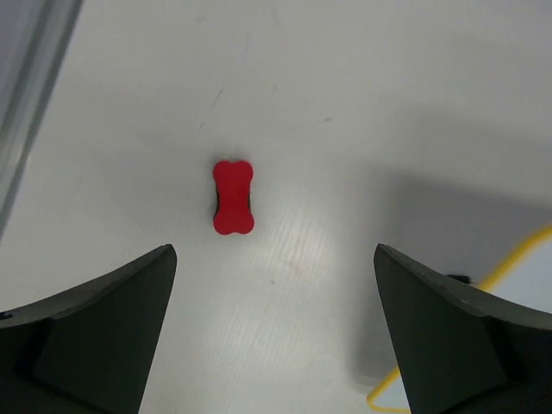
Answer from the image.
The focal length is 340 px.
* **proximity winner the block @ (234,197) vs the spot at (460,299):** the spot at (460,299)
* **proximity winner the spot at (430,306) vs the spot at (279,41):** the spot at (430,306)
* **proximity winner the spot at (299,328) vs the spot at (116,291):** the spot at (116,291)
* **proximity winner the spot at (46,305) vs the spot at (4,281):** the spot at (46,305)
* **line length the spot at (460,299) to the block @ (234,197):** 27.4 centimeters
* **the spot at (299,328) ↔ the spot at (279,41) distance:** 30.6 centimeters
